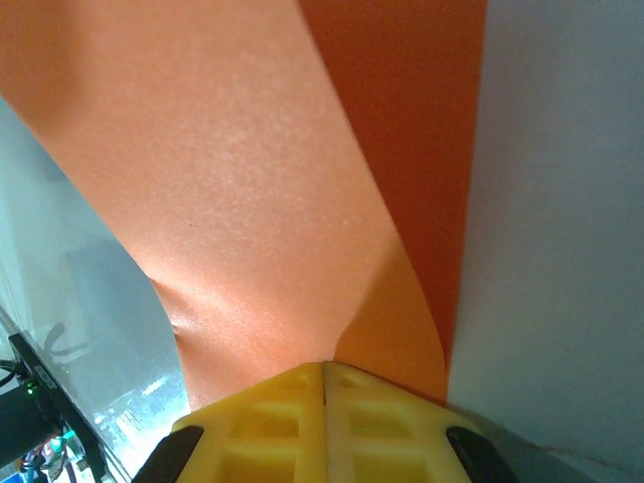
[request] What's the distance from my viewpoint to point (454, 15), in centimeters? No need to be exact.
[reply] Roughly 5 centimeters.
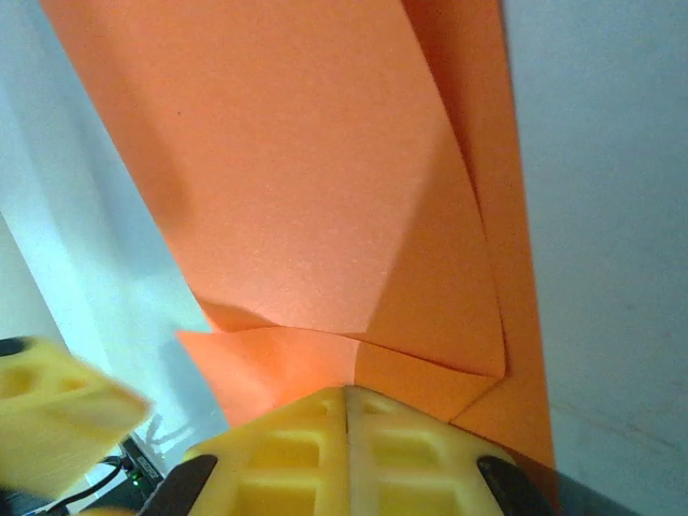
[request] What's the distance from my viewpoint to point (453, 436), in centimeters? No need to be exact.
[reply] Roughly 7 centimeters.
